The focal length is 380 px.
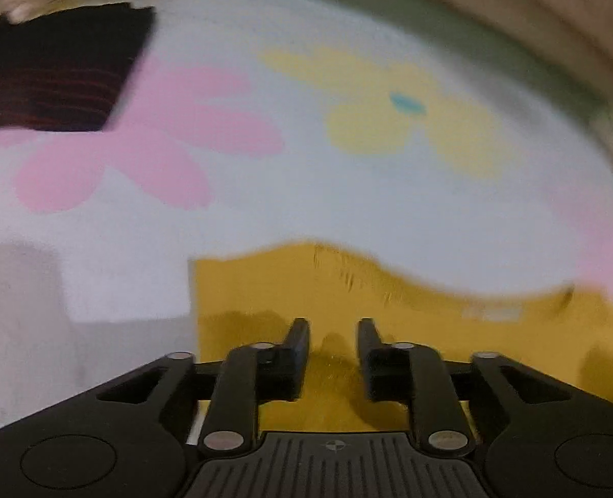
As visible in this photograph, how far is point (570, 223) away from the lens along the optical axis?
1.278ft

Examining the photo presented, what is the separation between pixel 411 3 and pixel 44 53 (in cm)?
80.8

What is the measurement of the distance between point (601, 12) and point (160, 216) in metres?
1.229

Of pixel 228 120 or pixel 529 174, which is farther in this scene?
pixel 529 174

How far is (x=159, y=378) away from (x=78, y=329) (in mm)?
116

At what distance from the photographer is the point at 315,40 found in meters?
0.465

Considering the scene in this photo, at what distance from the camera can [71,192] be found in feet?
0.717

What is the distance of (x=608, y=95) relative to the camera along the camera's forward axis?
2.828 ft

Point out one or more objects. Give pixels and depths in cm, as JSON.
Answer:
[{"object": "mustard-yellow garment", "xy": [415, 304], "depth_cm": 24.4}]

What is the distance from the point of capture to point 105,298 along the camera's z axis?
7.32 inches

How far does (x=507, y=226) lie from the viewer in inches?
13.37

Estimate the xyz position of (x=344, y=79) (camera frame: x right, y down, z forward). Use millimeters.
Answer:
(43, -199, 417)

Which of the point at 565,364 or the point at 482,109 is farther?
the point at 482,109

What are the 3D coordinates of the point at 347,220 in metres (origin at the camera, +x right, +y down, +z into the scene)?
(0.030, -0.021, 0.278)

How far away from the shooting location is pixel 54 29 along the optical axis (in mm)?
304

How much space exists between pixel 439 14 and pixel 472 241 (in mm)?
783

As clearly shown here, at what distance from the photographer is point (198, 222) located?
0.775 feet

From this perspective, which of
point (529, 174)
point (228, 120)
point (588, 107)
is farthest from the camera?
point (588, 107)
